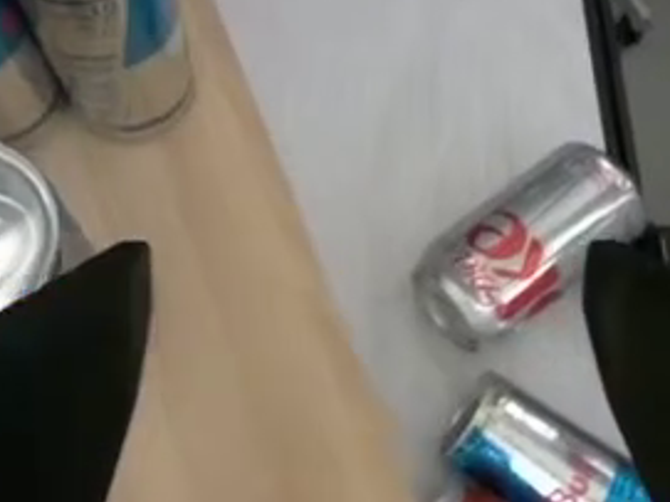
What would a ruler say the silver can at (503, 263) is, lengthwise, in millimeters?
128 millimeters
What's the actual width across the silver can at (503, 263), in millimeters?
59 millimeters
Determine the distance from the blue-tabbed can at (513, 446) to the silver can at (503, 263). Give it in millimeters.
88 millimeters
